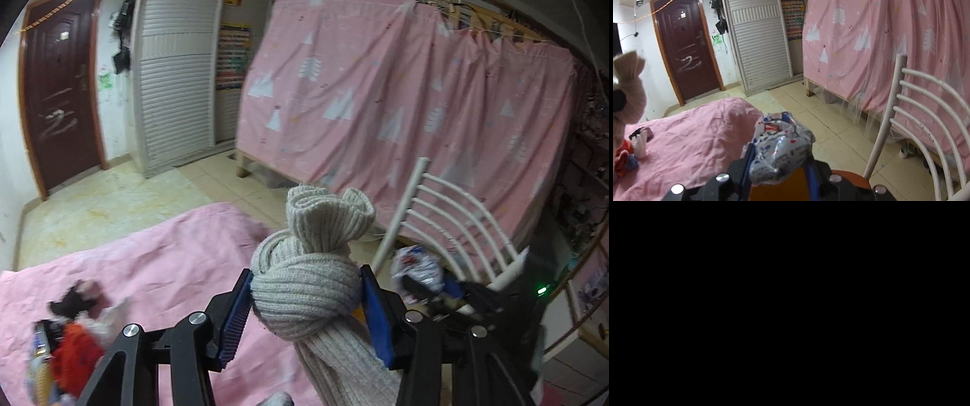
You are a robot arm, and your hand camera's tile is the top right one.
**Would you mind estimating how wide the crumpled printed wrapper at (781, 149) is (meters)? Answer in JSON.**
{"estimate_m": 0.041}

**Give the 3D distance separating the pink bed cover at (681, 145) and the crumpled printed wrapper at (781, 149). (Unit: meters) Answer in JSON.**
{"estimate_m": 0.258}

